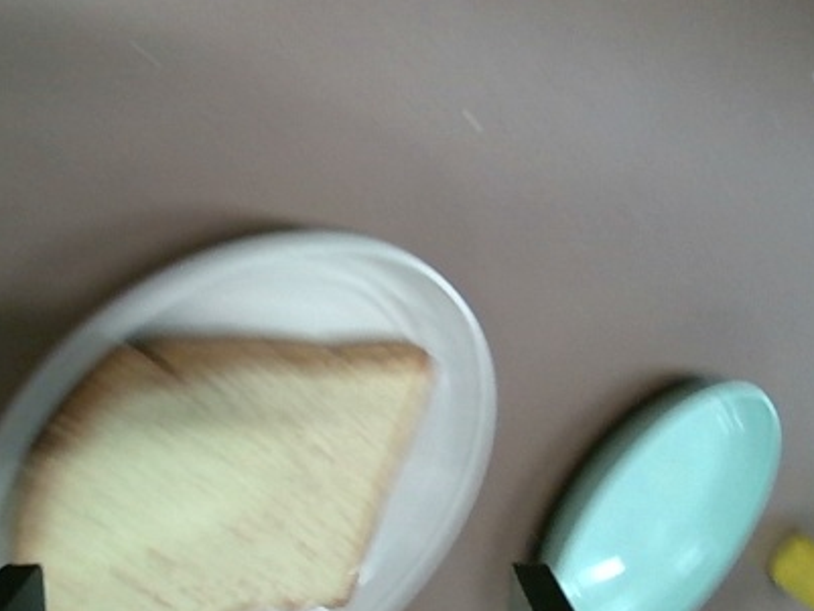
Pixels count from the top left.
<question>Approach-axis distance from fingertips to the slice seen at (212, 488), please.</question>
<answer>0.104 m.</answer>
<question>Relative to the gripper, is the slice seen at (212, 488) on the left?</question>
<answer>Yep.</answer>
